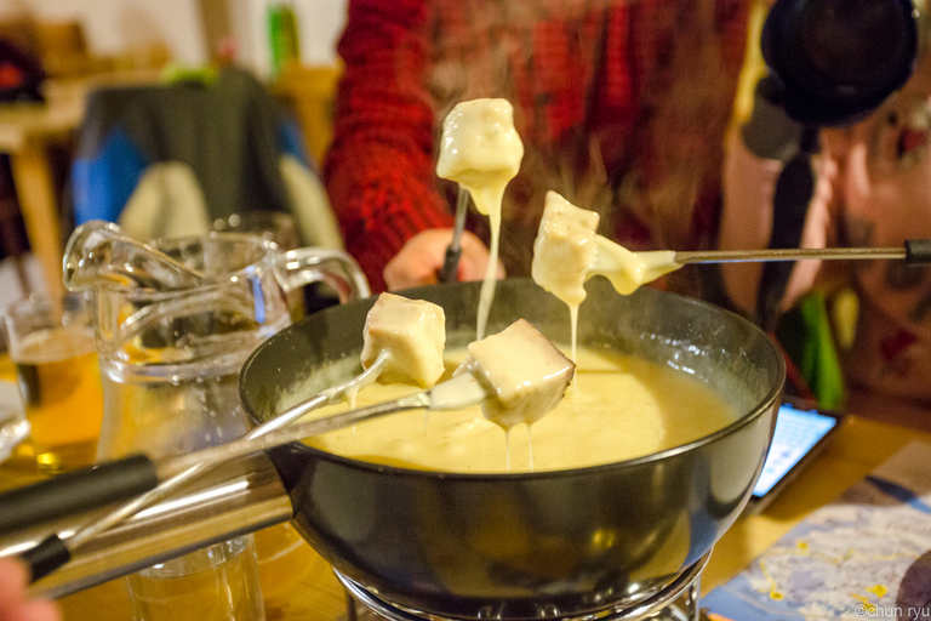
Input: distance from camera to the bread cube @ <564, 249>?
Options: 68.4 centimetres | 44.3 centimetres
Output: 44.3 centimetres
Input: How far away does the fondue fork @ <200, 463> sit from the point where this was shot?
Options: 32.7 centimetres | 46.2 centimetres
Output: 32.7 centimetres
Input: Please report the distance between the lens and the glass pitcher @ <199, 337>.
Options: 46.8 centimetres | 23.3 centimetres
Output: 46.8 centimetres
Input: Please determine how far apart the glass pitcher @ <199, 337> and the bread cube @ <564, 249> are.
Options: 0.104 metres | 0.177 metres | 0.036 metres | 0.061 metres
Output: 0.177 metres
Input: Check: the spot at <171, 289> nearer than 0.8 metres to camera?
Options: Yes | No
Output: Yes
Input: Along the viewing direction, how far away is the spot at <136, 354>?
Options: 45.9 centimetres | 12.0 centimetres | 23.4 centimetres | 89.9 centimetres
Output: 45.9 centimetres
